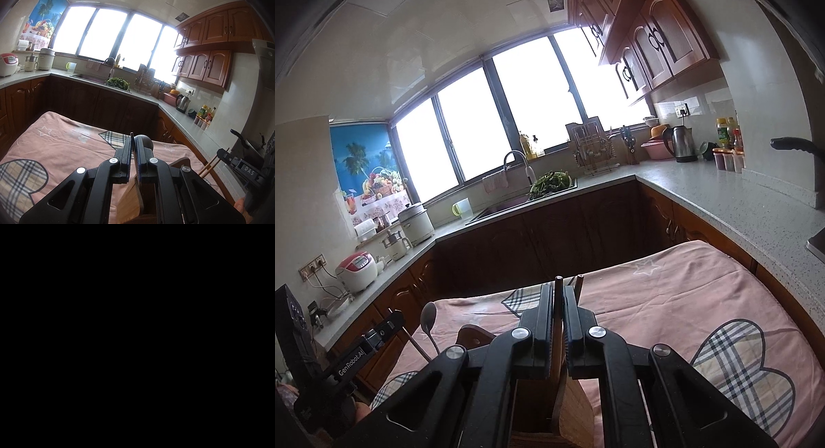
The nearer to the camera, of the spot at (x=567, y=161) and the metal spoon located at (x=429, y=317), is the metal spoon located at (x=429, y=317).
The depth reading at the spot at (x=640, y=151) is 1.41 metres.
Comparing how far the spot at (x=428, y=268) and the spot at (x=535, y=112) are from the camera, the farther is the spot at (x=535, y=112).
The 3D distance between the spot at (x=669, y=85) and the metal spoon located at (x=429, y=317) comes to 1.43 metres.
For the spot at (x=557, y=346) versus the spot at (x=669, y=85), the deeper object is the spot at (x=669, y=85).
